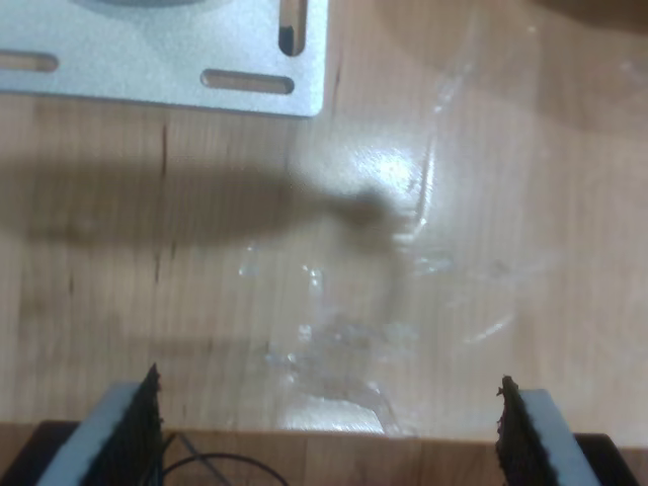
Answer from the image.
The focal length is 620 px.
[request] what depth is the surface at (x=604, y=129) at
Tell me briefly.
[reply] Estimated at 23.7 cm.
[request] I need to know: is the surface at (x=106, y=103) over 9 cm from the camera? Return a boolean.
[reply] true
[request] Is distance camera to the slotted metal plate at (x=163, y=57) smaller than 34 cm? Return a boolean.
[reply] true
[request] How far does the camera sit from the surface at (x=185, y=17)? Answer in a sentence.
[reply] I'd estimate 20.7 cm.
[request] Camera distance of the surface at (x=153, y=307)? Tell me briefly.
[reply] 21.9 cm, roughly.
[request] Tell me the distance from the viewpoint to the surface at (x=250, y=306). Tell me briefly.
[reply] Close to 22.4 cm.
